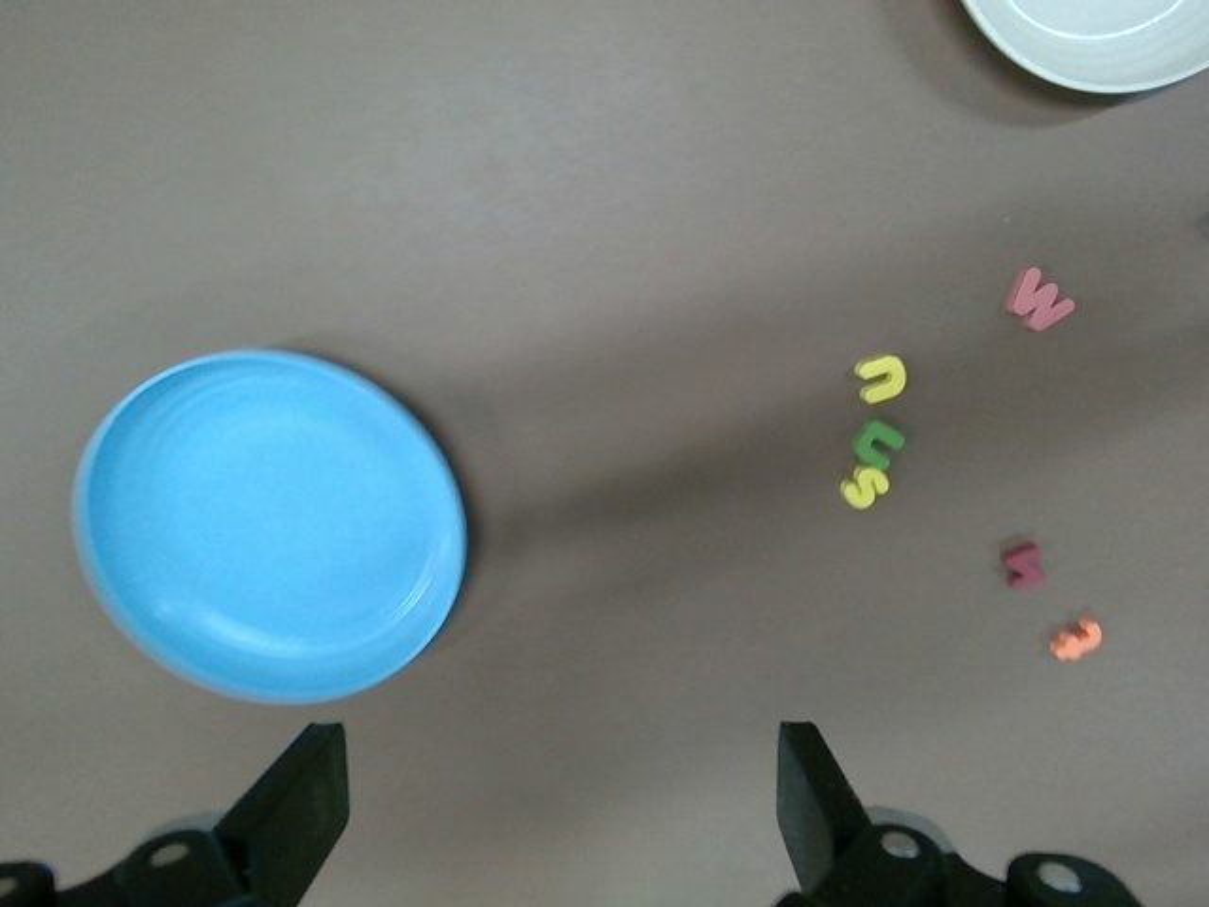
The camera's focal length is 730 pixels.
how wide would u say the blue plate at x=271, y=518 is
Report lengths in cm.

19.7

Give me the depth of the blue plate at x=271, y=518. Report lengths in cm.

40.1

